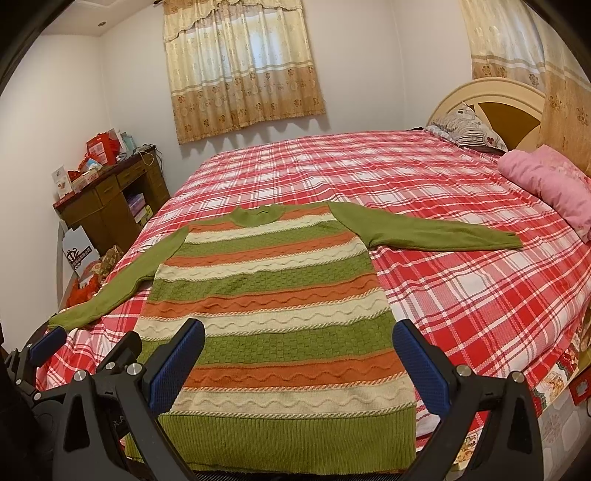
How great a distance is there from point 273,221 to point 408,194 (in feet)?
1.213

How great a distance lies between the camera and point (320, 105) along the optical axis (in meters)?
1.875

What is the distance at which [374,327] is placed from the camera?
271mm

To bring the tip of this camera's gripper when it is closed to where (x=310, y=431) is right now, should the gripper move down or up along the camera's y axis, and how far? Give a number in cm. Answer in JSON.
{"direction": "down", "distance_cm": 15.3}

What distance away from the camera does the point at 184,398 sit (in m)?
0.227

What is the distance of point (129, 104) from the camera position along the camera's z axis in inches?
61.17

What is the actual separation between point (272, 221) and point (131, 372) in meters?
0.469

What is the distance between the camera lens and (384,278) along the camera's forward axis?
330mm

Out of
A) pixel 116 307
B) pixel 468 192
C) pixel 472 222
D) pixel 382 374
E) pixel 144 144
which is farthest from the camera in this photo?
pixel 144 144

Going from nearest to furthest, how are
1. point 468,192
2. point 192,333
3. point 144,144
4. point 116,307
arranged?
point 192,333
point 116,307
point 468,192
point 144,144

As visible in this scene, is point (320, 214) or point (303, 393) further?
point (320, 214)

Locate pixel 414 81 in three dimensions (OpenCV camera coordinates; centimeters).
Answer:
(119.0, -176.3, 156.8)

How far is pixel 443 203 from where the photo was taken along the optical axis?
0.491m

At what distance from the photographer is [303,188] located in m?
0.648

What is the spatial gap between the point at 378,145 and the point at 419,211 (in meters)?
0.730

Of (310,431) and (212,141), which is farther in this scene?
(212,141)

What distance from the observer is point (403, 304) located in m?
0.287

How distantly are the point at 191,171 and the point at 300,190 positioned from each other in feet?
6.766

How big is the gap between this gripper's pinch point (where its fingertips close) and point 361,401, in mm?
161

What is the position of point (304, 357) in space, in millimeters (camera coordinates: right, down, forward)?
(9, 125, 257)

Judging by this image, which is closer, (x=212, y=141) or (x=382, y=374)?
(x=382, y=374)

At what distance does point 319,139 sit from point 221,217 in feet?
3.247

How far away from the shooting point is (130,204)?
5.201ft

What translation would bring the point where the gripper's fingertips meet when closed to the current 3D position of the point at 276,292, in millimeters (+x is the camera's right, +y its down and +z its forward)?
(-32, 21, 211)

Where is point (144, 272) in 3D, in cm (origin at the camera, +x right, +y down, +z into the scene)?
(-31.5, 3.7, 39.3)

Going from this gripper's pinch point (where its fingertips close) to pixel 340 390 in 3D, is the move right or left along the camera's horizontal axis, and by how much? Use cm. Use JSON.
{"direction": "right", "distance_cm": 4.7}

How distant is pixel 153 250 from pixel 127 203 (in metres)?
1.676
